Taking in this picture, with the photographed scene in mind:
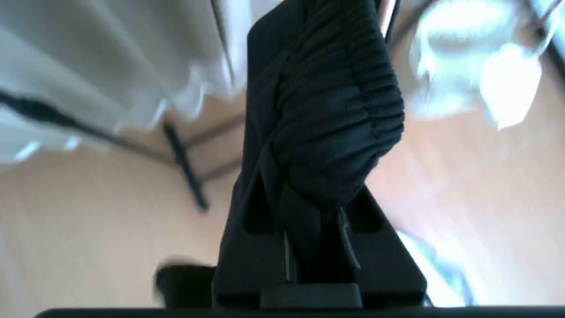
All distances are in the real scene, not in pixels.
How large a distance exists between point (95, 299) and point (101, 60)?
3.040 feet

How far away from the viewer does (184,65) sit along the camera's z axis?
1.00 m

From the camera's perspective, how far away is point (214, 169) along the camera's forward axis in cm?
123.6

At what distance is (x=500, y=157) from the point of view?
1.31 m

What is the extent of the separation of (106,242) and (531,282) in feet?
5.86

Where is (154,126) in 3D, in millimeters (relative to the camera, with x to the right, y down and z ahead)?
(-541, -140, 1252)

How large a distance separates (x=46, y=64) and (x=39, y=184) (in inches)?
29.81

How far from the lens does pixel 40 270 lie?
1145 millimetres

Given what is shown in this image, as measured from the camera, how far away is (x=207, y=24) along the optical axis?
30.99 inches

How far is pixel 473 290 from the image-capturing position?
1.19 metres

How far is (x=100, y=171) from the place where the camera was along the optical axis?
122.7 cm

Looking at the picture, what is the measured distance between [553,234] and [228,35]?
1570 millimetres

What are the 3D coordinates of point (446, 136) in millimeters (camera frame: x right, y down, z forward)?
(763, -103, 1311)

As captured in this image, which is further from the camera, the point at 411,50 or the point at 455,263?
the point at 455,263

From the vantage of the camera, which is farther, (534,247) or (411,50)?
(534,247)

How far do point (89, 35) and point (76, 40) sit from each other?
0.03 metres

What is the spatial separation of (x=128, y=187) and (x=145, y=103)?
373 mm

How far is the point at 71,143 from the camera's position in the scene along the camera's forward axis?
1.24 meters

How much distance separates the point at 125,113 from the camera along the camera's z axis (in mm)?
1102

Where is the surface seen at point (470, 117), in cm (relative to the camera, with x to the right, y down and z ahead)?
(89.0, -19.6, 133.5)
